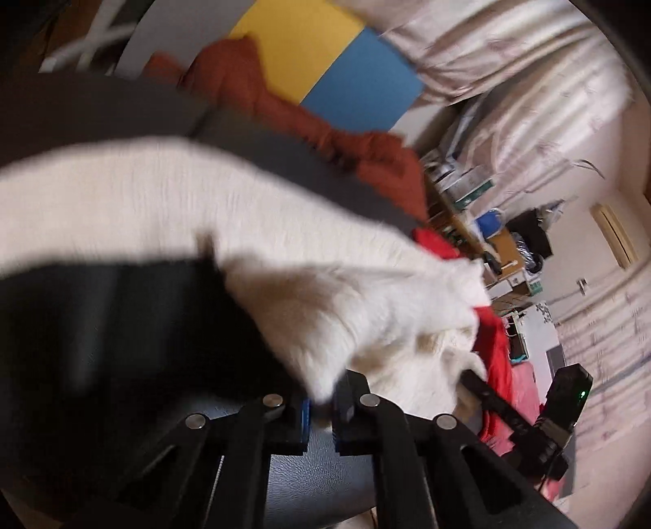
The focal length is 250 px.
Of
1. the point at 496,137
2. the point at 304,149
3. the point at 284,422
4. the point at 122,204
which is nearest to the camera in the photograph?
the point at 284,422

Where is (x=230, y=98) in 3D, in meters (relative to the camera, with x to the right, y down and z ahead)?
(-0.201, -0.417, 0.422)

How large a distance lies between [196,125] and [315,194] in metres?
0.21

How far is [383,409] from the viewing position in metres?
0.08

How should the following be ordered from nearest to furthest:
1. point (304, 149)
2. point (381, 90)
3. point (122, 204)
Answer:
point (122, 204) → point (304, 149) → point (381, 90)

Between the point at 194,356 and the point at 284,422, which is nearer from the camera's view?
the point at 284,422

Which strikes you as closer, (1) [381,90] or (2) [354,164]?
(2) [354,164]

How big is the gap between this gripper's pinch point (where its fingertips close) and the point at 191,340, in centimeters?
10.3

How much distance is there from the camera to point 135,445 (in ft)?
0.34

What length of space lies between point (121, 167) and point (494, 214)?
210.4 cm

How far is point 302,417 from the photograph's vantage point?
0.08 meters

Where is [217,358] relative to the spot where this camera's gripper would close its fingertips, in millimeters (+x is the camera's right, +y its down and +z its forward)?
(-77, 22, 43)

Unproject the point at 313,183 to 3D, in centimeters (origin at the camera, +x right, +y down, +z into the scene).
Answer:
(-1.0, -16.1, 38.0)

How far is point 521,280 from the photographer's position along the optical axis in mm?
1698

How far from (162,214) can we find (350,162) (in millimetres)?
411

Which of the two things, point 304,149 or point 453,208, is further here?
point 453,208

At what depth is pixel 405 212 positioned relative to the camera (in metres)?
0.61

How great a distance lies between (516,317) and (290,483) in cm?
269.6

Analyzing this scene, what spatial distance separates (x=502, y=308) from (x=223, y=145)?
8.864 feet

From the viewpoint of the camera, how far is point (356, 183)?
1.610 feet

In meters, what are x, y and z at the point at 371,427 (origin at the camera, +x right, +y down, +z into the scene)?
(0.018, 0.049, 0.074)

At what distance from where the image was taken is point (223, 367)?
172mm

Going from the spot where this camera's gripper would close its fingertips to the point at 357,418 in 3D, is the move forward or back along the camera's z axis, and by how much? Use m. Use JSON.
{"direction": "back", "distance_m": 0.052}

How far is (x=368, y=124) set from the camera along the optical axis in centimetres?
83.8

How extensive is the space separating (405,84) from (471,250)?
1010 mm

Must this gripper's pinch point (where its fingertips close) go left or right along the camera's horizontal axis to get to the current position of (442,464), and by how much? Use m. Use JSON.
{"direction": "right", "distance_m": 0.036}

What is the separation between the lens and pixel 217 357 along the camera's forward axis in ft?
0.57
